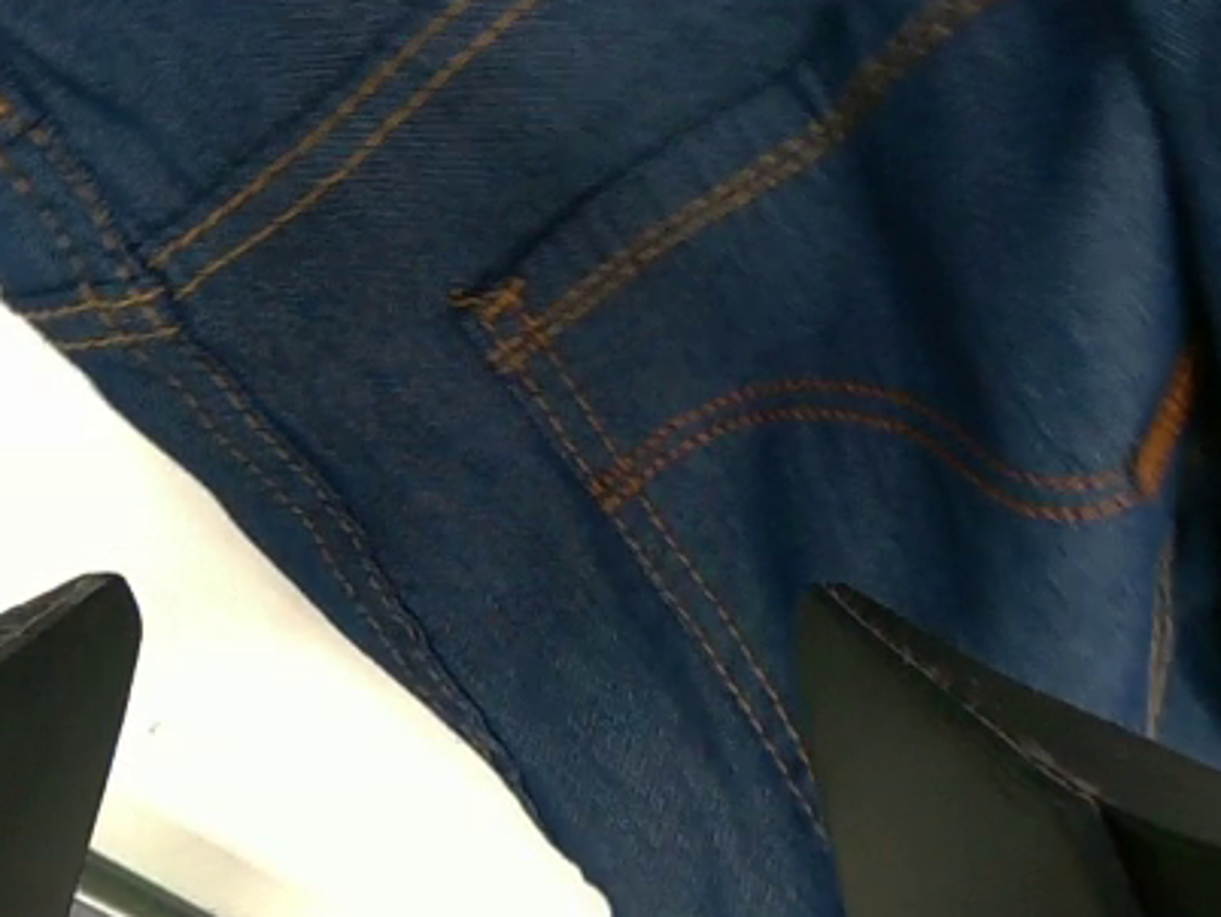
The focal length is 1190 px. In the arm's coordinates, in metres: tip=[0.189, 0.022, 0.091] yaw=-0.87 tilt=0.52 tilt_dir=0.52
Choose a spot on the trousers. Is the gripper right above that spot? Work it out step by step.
Trousers: at (824, 174)
Spot straight below the gripper: (438, 421)
Offset right in the picture: about 0.064 m
Offset up in the picture: about 0.044 m
Picture right, in the arm's axes = (cos(yaw), sin(yaw)) = (cos(-0.87), sin(-0.87)) = (0.645, -0.764)
Picture up, in the arm's axes = (-sin(yaw), cos(yaw)) = (0.764, 0.645)
Move = offset right * picture right + offset up * picture up = 0.064 * (0.645, -0.764) + 0.044 * (0.764, 0.645) = (0.075, -0.021) m
Target = tip + move = (0.189, 0.022) + (0.075, -0.021) = (0.264, 0.001) m
Length of the move = sqrt(0.075^2 + (-0.021)^2) = 0.078 m
Lined up (within 0.02 m)? 0.078 >= 0.02, so no
